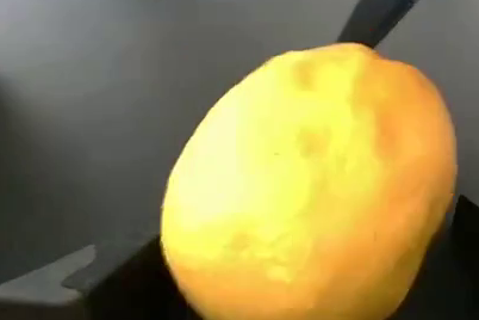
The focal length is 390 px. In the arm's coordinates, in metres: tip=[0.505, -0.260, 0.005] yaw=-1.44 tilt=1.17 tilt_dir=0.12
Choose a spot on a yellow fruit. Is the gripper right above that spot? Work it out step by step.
Yellow fruit: at (310, 190)
Spot straight below the gripper: (332, 211)
Offset right in the image ≈ -0.008 m
Offset up in the image ≈ -0.023 m, ignoring height (the point only appears above the landing spot because of the viewpoint)
Image right, in the arm's axes = (cos(yaw), sin(yaw)) = (cos(-1.44), sin(-1.44)) = (0.130, -0.991)
Image up, in the arm's axes = (-sin(yaw), cos(yaw)) = (0.991, 0.130)
Move = offset right · image right + offset up · image up = -0.008 · (0.130, -0.991) + (-0.023) · (0.991, 0.130) = (-0.024, 0.005) m
Goal = tip + move = (0.505, -0.260) + (-0.024, 0.005) = (0.481, -0.255) m
Distance to move = √((-0.024)² + 0.005²) = 0.025 m
Lined up (within 0.02 m)? 0.025 ≥ 0.02, so no
